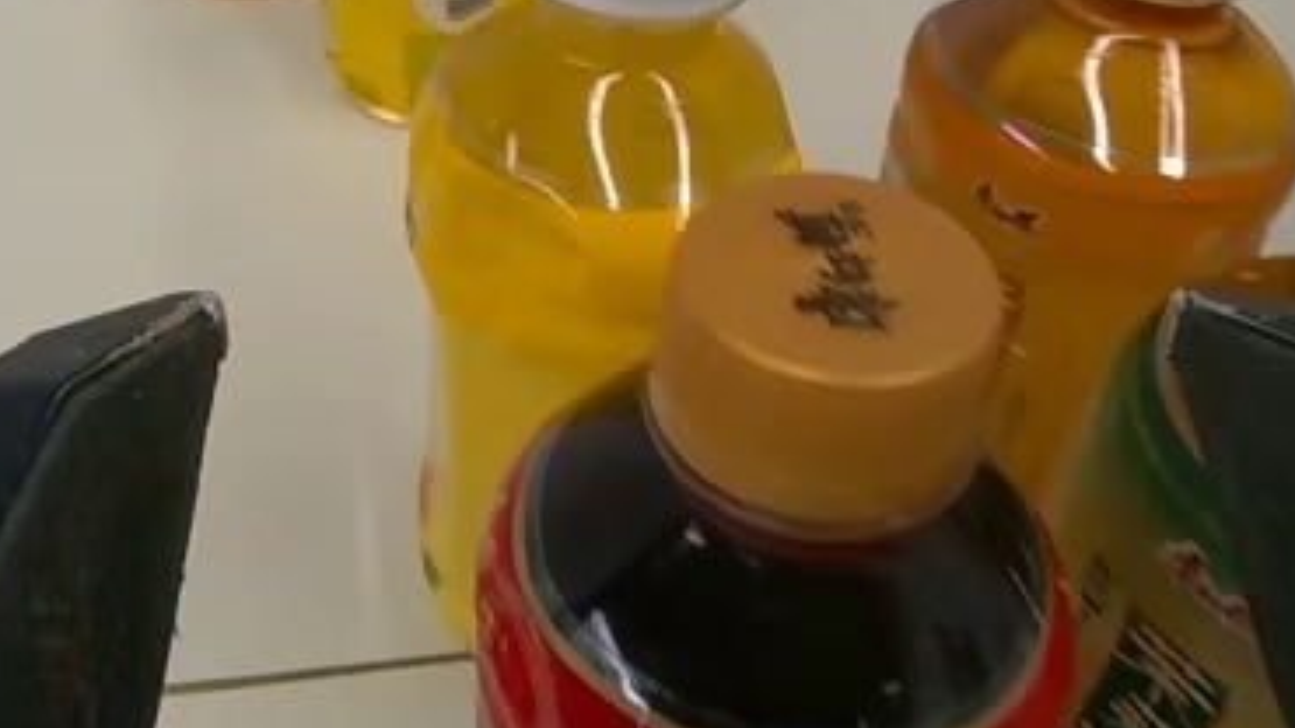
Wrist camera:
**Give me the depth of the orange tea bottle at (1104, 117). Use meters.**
Close to 0.198 meters.

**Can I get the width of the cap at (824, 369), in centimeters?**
That'd be about 2.7 centimeters.

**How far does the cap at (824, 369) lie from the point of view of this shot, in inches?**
Maybe 4.4 inches.

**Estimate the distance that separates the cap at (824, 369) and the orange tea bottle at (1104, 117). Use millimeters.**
Straight line: 107 millimeters.

